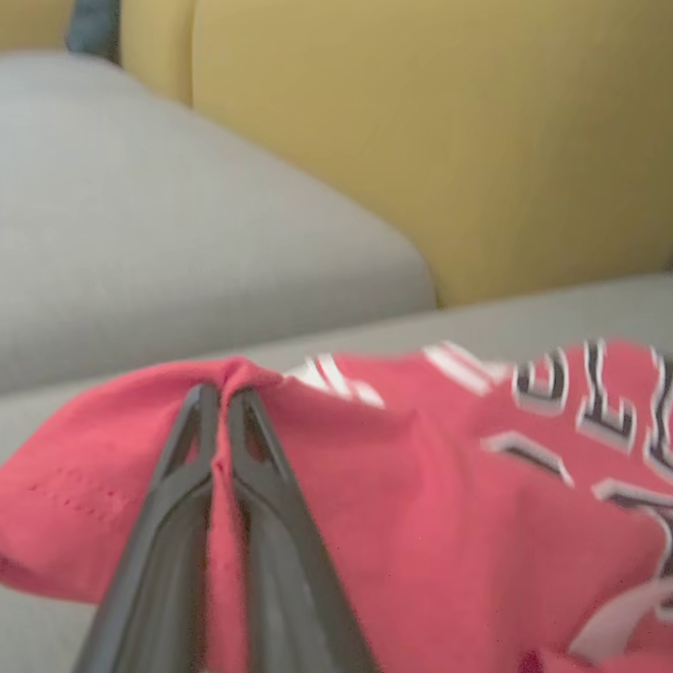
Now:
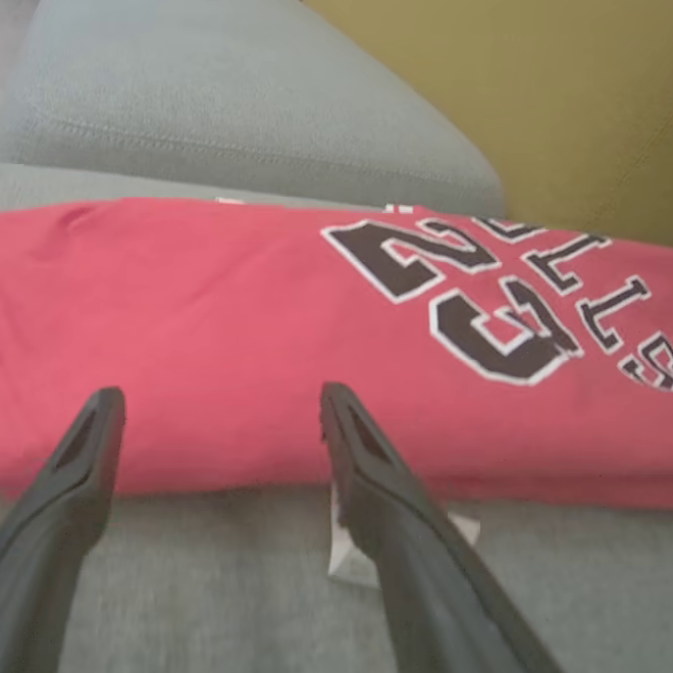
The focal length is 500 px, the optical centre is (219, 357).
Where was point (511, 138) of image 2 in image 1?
[414, 204]
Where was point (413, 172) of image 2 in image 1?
[331, 275]
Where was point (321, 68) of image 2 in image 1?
[219, 193]
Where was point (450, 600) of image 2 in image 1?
on the gripper
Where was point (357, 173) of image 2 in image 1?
[278, 293]
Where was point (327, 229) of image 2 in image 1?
moved
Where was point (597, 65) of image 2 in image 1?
[470, 128]
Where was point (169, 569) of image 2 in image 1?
out of view
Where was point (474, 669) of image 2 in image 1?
on the gripper
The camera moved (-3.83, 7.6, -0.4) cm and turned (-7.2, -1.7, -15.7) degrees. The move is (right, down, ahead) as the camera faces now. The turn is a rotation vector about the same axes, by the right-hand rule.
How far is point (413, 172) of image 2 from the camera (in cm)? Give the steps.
In image 1: (331, 275)
Lens distortion: small
Corrected for the turn = (331, 275) rotated by (7.2, 1.7, 15.7) degrees = (377, 246)
Shift in y = 246 − 172 = 74 px
Pixels from centre = 246 − 357 = -111 px
Depth = (focal length × move down − pixels from centre × move ahead) ÷ shift = (500 × 7.6 − (-111) × (-0.4)) ÷ 74 = (3800 − 44.4) ÷ 74 = 3755.6 ÷ 74 = 50.8 cm
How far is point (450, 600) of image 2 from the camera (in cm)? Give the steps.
In image 1: it moves with the camera, so can't triangulate
Depth by eye ≈ 6.2 cm
